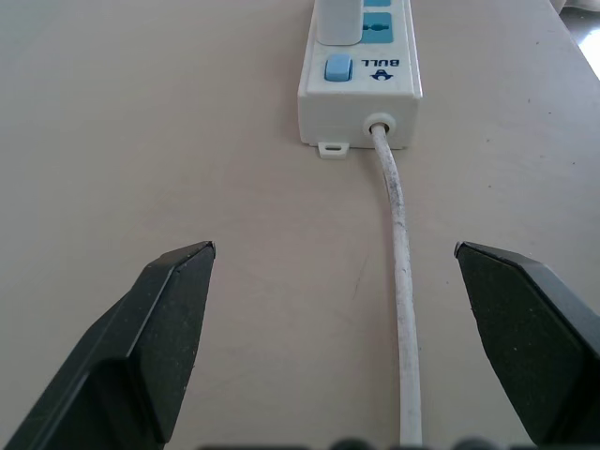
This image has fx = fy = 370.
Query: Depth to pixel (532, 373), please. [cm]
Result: 7 centimetres
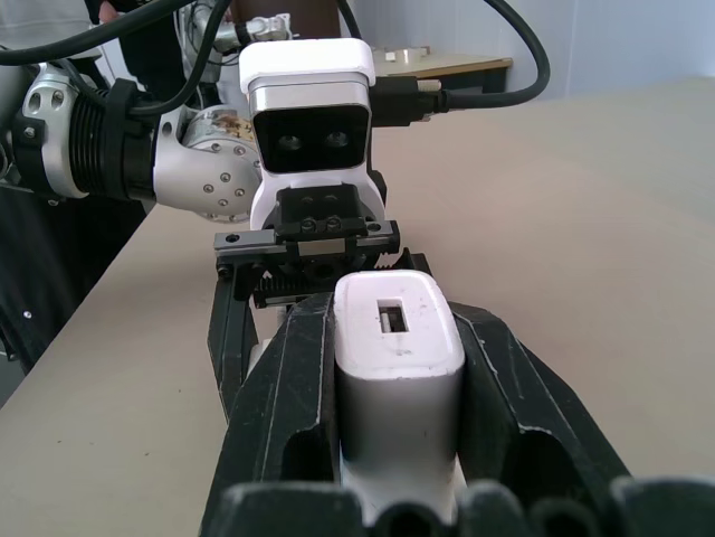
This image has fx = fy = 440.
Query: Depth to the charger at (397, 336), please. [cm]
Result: 8 centimetres
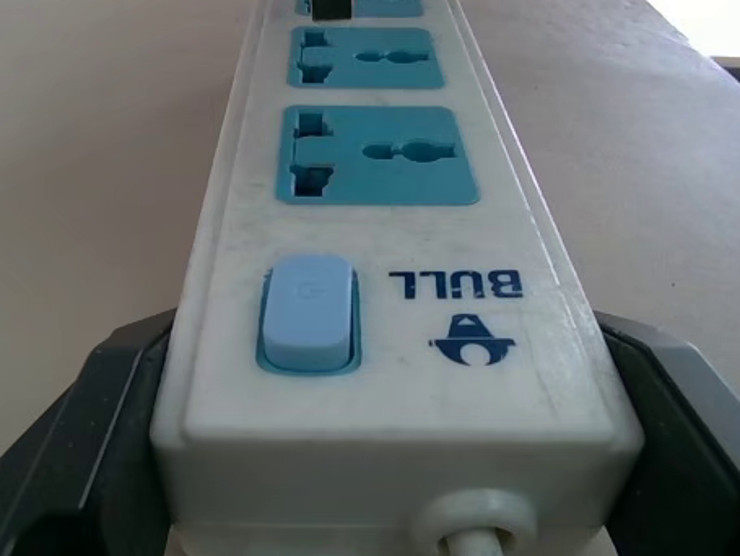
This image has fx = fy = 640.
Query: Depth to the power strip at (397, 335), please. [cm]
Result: 8 centimetres
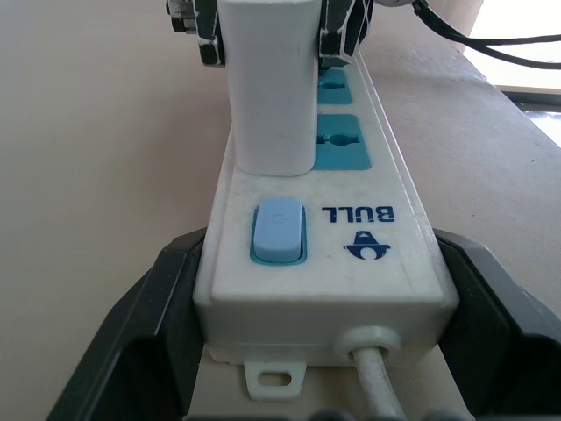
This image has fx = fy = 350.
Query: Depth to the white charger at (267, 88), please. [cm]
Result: 8 centimetres
